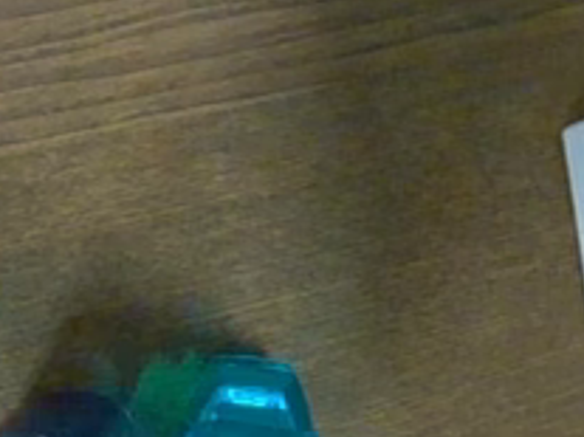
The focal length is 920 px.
Question: How much is the distance from point 275,274 to point 503,167? Measure in m. Roughly is fine.
Answer: 0.07m

Question: What is the distance between the camera and point 503,173? Measure in m. Roughly is fine.
Answer: 0.26m

Question: Work out how far point 105,286 is from the camera's viewpoint. Measure in m. Roughly is fine.
Answer: 0.25m

Question: What distance separates point 190,102 from point 503,173? Measure in m. Roughly is fine.
Answer: 0.09m

Question: Tell me how far into the scene point 275,274 sits, measured from the camera. Measure in m. Roughly is fine.
Answer: 0.25m

